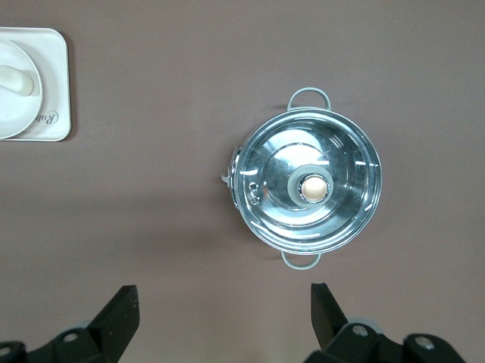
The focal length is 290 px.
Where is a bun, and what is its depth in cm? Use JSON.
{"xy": [17, 80], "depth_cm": 58.0}
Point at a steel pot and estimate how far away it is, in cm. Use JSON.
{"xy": [307, 188], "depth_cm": 42.3}
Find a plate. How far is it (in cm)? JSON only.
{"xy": [15, 114], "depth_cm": 59.8}
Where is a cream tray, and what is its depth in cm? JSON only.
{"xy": [57, 91], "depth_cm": 59.0}
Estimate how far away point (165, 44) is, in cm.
58.1
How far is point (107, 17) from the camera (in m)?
0.576
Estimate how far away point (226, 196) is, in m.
0.616
